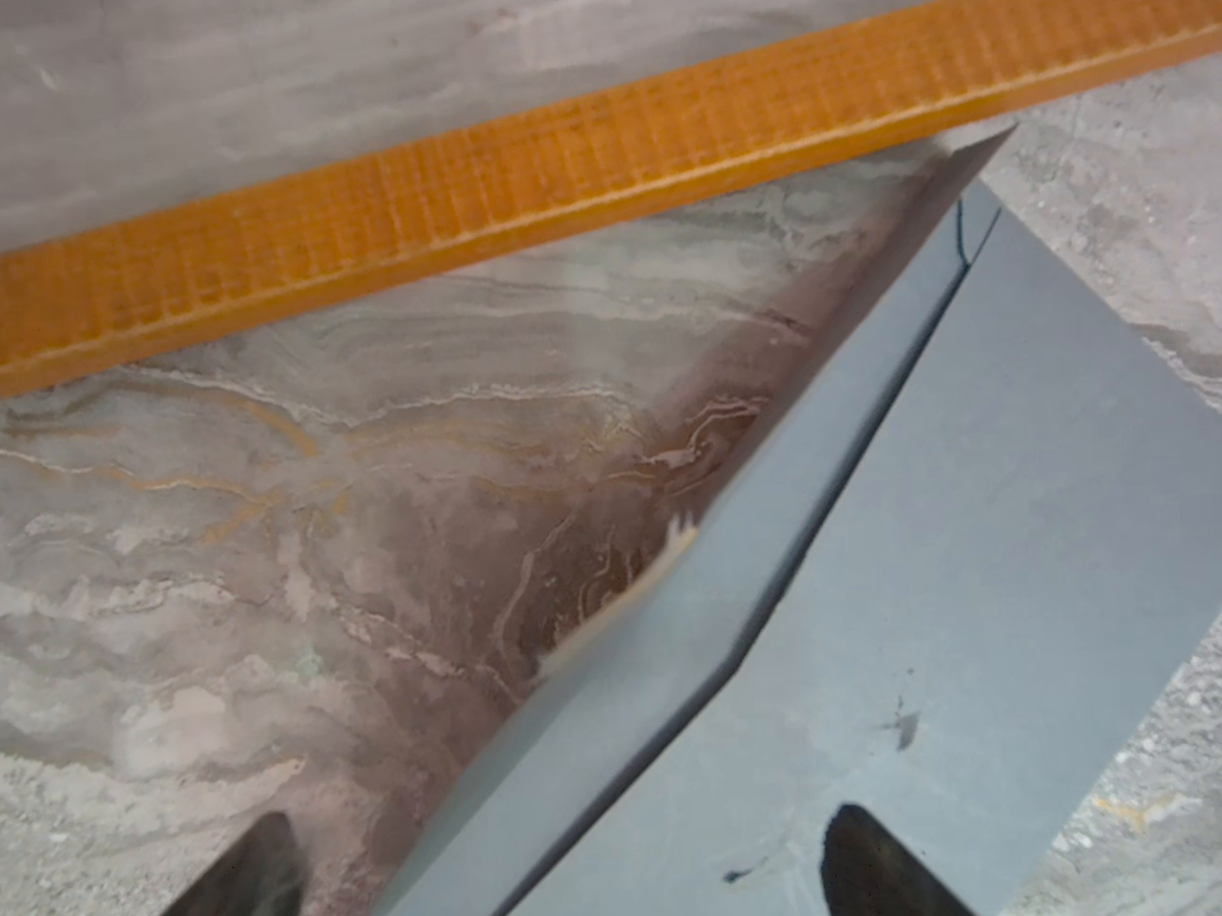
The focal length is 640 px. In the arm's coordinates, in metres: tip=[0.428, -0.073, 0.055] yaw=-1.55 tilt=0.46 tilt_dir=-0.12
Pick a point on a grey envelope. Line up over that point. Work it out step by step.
Grey envelope: pixel (993, 527)
Where the gripper would land: (552, 727)
Error right in the picture ≈ 0.098 m
Error up in the picture ≈ 0.038 m
Picture right, in the arm's axes = (cos(yaw), sin(yaw)) = (cos(-1.55), sin(-1.55)) = (0.021, -1.000)
Picture up, in the arm's axes = (-sin(yaw), cos(yaw)) = (1.000, 0.021)
Move = error right × picture right + error up × picture up = 0.098 × (0.021, -1.000) + 0.038 × (1.000, 0.021) = (0.040, -0.097) m
Target = tip + move = (0.428, -0.073) + (0.040, -0.097) = (0.468, -0.170) m
Length of the move = √(0.040² + (-0.097)²) = 0.105 m
Lined up before moving (within 0.02 m)? 0.105 ≥ 0.02, so no
